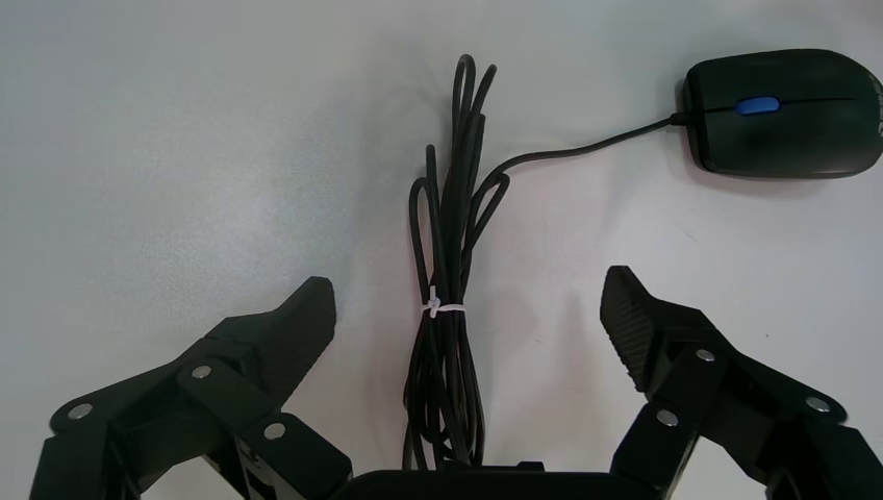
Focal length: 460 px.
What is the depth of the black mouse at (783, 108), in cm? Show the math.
True size: about 5.8 cm
Endpoints: (783, 50), (783, 177)
Apparent size = 177 - 50 = 127 px
Distance = focal length * true size / apparent size = 460 * 5.8 / 127 = 21.0 cm
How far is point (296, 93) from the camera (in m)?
0.172
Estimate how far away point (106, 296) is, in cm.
15.3
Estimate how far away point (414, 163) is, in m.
0.179
